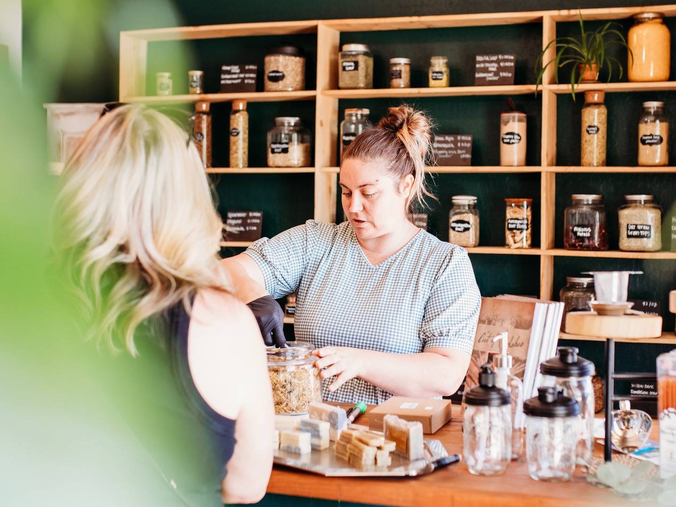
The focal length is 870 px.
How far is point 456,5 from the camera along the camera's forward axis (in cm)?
388

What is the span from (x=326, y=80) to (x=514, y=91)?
85cm

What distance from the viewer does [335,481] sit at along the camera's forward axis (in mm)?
1507

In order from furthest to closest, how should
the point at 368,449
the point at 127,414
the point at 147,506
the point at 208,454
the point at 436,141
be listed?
the point at 436,141
the point at 368,449
the point at 208,454
the point at 127,414
the point at 147,506

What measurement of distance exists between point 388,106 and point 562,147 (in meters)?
0.82

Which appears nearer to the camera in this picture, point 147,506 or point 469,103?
point 147,506

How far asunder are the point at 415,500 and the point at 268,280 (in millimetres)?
1178

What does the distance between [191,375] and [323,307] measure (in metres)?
1.35

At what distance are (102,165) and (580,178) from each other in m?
2.99

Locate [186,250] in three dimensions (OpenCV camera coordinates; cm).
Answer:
(-18, 0, 107)

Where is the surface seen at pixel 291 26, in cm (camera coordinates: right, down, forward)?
(-21, -102, 393)

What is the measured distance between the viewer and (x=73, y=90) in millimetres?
4587

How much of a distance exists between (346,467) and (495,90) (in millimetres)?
2385

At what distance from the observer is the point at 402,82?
3757 millimetres

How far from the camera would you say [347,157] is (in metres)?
2.42

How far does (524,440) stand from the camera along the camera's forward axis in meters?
1.66

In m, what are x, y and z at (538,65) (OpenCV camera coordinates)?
(0.85, -0.80, 3.63)

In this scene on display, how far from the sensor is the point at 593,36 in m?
3.57

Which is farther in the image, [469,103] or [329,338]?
[469,103]

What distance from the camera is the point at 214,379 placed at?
3.61 ft

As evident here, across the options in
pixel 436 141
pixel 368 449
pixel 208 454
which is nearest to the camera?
pixel 208 454

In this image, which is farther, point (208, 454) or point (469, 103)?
point (469, 103)

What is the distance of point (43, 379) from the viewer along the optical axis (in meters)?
0.28
